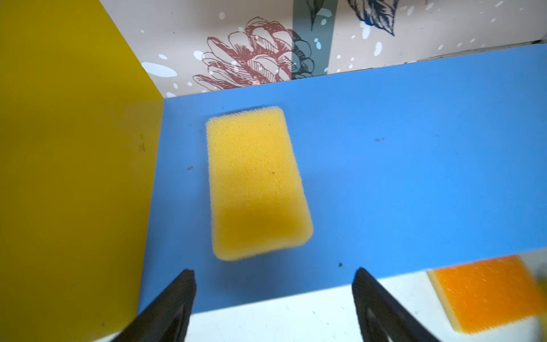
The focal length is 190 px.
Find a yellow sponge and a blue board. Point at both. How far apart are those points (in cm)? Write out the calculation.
Yellow sponge: pixel (259, 204), depth ≈ 14.2 cm
Blue board: pixel (420, 141), depth ≈ 18.6 cm
Difference across the image ≈ 16.1 cm
Depth difference = 18.6 − 14.2 = 4.4 cm
Straight-line distance = √(difference across the image² + depth difference²) = √(16.1² + 4.4²) = 16.7 cm
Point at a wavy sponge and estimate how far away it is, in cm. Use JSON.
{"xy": [489, 292], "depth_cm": 23.6}
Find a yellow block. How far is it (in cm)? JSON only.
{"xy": [82, 101], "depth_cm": 11.6}
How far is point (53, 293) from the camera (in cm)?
8.8
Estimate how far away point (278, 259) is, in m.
0.15
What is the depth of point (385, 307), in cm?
6.9
